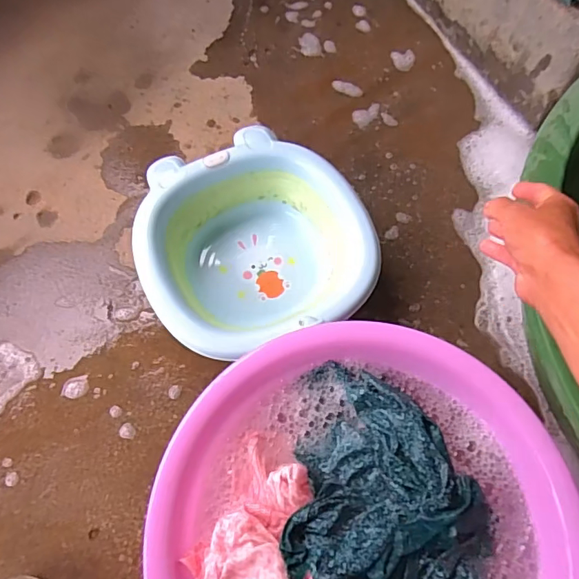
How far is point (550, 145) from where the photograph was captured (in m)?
0.533

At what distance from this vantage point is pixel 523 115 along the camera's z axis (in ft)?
2.524

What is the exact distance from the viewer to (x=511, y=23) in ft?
2.368

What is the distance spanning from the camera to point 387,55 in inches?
33.72

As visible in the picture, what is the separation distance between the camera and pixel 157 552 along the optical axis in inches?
16.67

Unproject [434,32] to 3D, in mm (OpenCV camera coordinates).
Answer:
(260, -462, 880)

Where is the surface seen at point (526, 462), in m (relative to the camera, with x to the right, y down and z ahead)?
(0.229, 0.167, 0.473)

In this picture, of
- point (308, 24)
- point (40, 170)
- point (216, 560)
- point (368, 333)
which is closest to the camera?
point (216, 560)

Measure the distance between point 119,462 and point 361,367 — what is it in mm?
301

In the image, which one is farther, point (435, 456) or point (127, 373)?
point (127, 373)

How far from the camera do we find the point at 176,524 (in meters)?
0.442

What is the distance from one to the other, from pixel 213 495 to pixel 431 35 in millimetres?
837

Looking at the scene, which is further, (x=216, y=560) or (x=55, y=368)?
(x=55, y=368)

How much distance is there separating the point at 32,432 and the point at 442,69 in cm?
83.3

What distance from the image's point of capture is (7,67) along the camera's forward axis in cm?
85.4

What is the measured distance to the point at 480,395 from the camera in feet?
1.656

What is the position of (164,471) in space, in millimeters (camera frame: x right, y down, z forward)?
(-114, 167, 448)

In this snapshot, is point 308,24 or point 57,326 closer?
point 57,326

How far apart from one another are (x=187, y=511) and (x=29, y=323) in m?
0.338

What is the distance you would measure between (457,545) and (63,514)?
416 millimetres

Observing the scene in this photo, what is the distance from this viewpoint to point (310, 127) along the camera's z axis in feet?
2.581

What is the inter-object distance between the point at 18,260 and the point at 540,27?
79.4cm

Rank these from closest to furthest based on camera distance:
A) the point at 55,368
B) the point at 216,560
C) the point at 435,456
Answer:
the point at 216,560
the point at 435,456
the point at 55,368
